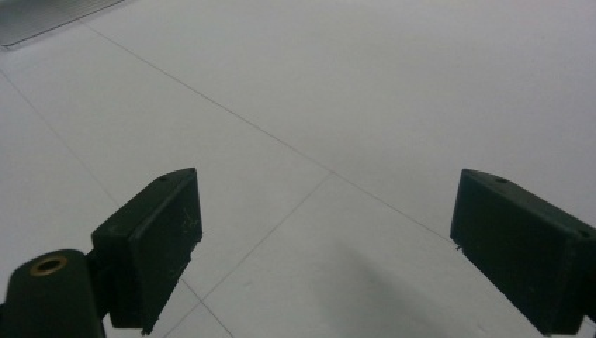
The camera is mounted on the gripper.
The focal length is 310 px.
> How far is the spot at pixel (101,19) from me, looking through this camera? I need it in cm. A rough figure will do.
It's about 34 cm away.
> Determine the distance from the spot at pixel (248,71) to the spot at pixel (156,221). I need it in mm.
It comes to 202 mm.
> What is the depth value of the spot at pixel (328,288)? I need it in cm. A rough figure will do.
Around 13 cm.
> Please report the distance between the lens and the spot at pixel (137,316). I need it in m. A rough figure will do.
Looks like 0.06 m.
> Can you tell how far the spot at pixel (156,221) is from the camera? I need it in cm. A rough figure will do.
It's 7 cm away.
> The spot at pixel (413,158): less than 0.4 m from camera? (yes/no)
Yes.
